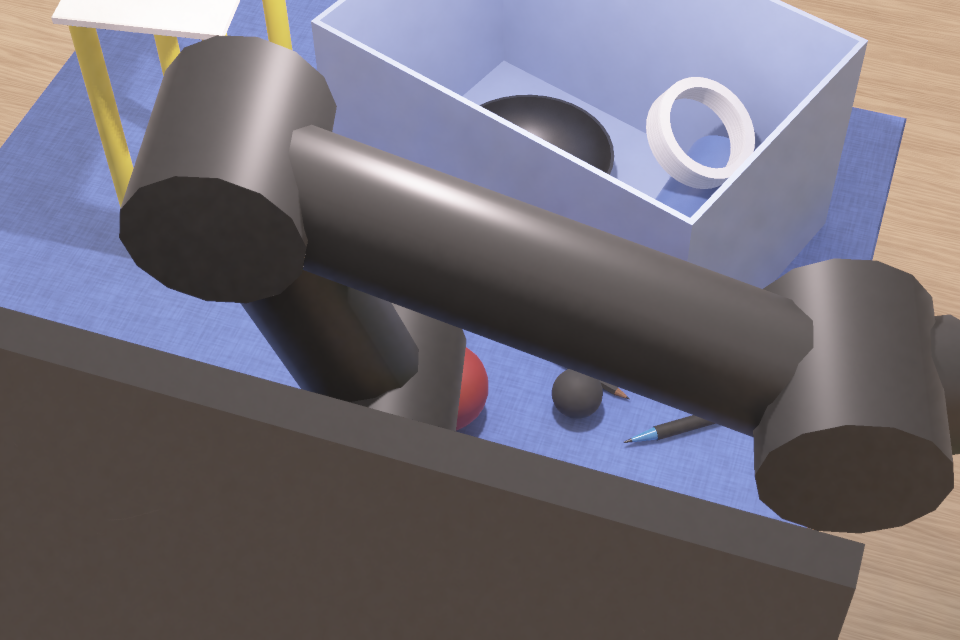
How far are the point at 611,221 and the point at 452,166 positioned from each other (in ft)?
0.541

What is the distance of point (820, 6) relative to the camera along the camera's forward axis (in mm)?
2834

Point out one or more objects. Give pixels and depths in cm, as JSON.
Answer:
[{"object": "ball", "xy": [576, 394], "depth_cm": 125.5}]

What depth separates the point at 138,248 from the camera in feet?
2.895

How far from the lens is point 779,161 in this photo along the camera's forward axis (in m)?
1.219

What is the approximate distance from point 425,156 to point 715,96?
0.262 meters

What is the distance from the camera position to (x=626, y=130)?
1501mm

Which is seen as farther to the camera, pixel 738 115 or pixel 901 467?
pixel 738 115

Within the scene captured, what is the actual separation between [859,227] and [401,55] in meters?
0.453

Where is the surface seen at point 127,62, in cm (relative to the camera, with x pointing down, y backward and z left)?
(-26.6, -158.0, 36.4)

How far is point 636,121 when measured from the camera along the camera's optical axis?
1.495 metres

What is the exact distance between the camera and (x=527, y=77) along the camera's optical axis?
5.091 ft

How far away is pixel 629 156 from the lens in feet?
4.848

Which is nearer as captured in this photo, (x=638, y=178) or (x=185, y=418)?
(x=185, y=418)

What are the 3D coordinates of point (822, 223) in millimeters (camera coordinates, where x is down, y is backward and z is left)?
(-89, -1415, -317)

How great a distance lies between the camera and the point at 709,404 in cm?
86.0

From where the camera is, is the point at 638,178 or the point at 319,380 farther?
the point at 638,178

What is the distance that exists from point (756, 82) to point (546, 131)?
22.0 centimetres
